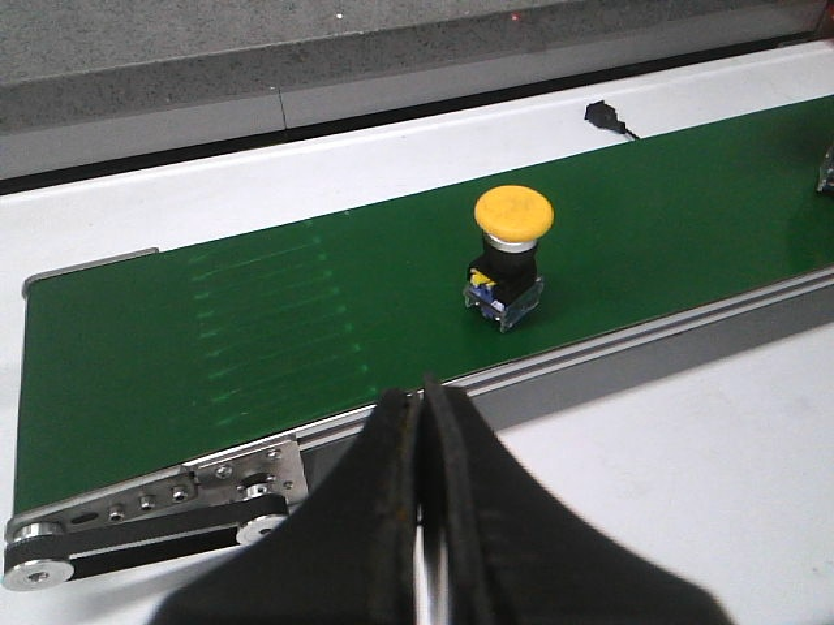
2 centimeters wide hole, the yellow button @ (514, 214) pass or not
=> No
